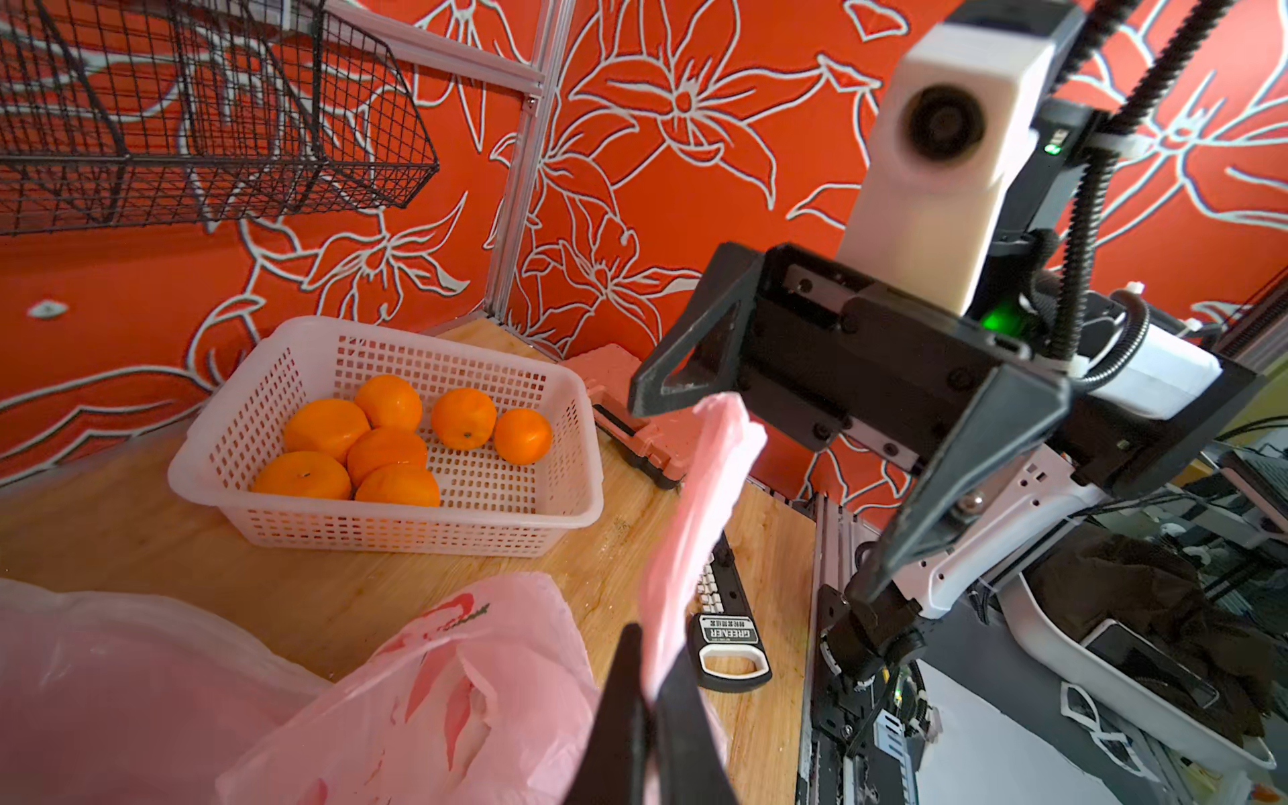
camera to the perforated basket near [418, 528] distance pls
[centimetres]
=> Maybe 42.5 centimetres.
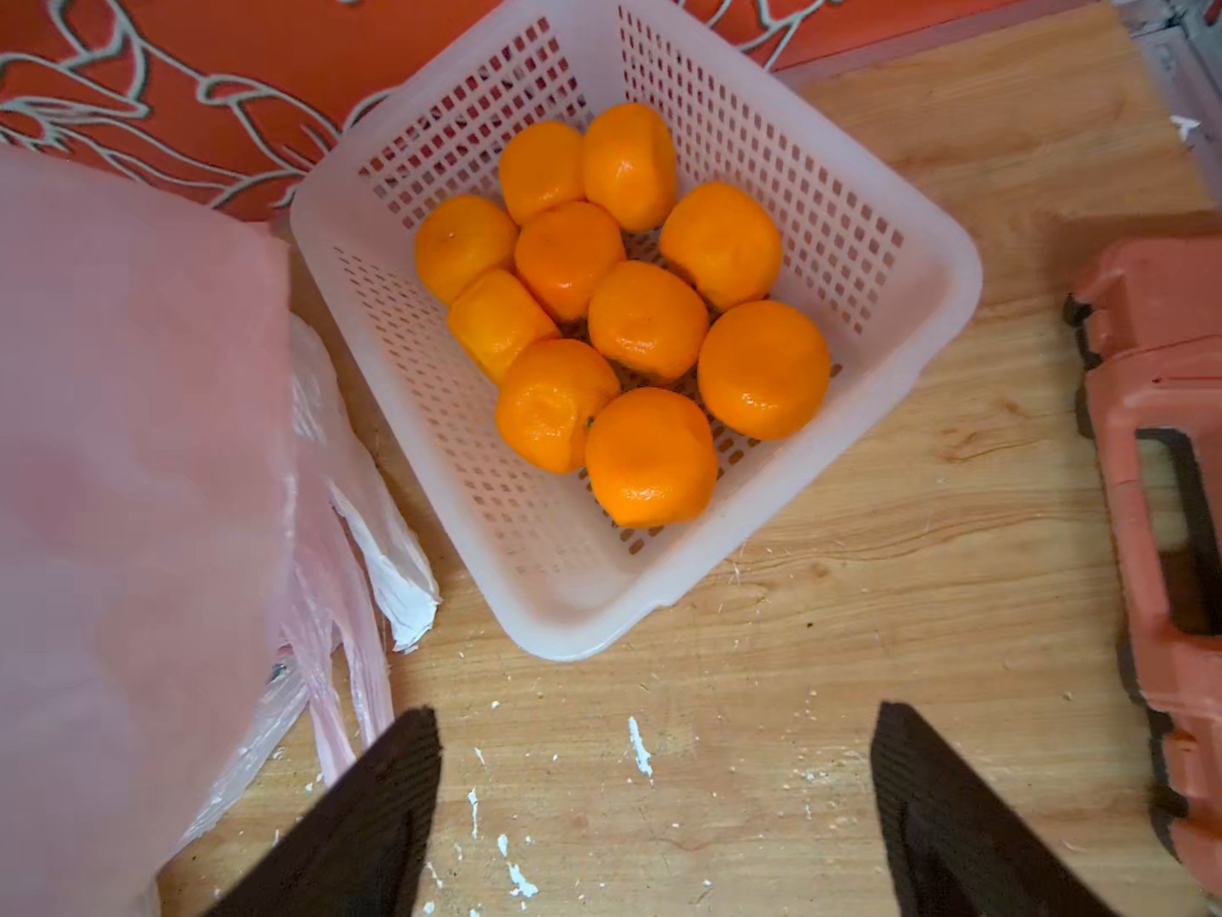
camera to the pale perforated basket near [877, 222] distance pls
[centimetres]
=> Maybe 28.6 centimetres.
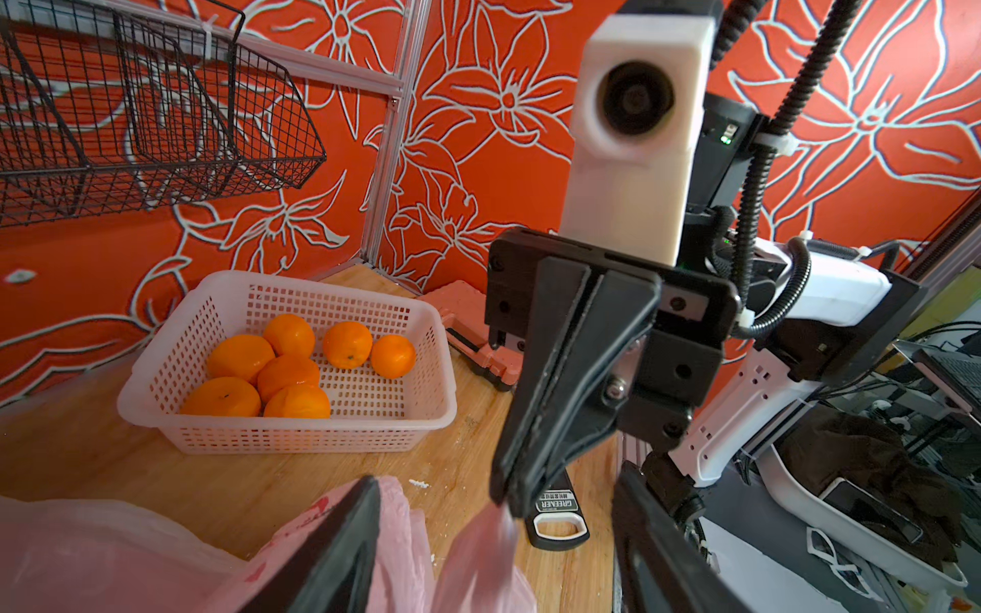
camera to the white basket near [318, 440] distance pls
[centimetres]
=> Maybe 43.1 centimetres.
